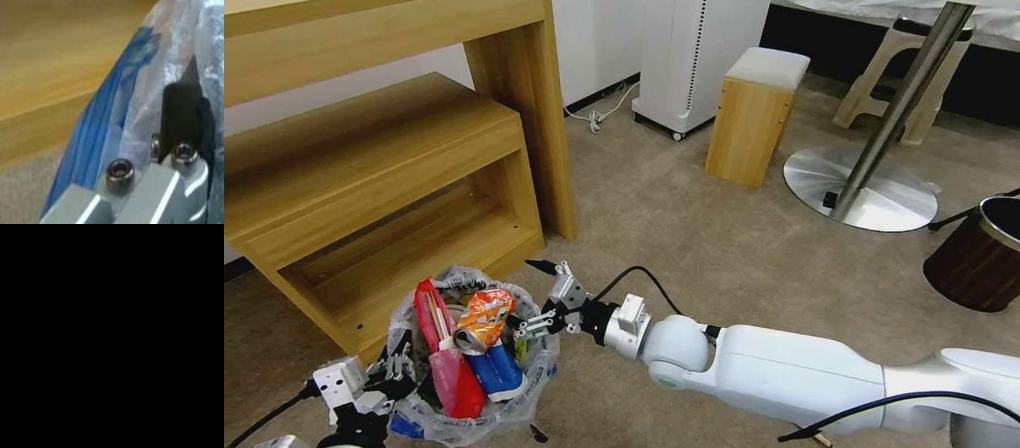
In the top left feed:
1. How far is the spot at (31, 107) from me, looking through this camera? (Unit: centimetres) No need to be exact. Just the number.
55
2. quick q: the spot at (78, 16) farther from cam than the spot at (56, 116)? Yes or no?
Yes.
3. Let me check the distance from the spot at (84, 69) to the spot at (78, 16). (Unit: centimetres) No need to be exact. Just the number.
14
4. Distance from the spot at (76, 22) to the spot at (32, 55)? (Unit: centimetres) No need to be exact. Just the number.
12
5. Checking: how far is the spot at (84, 69) from my camera right now? (Unit: centimetres) No need to be exact. Just the number.
63
6. I'd like the distance from the camera to the spot at (84, 67). (Unit: centimetres) No need to be exact. Just the number.
63
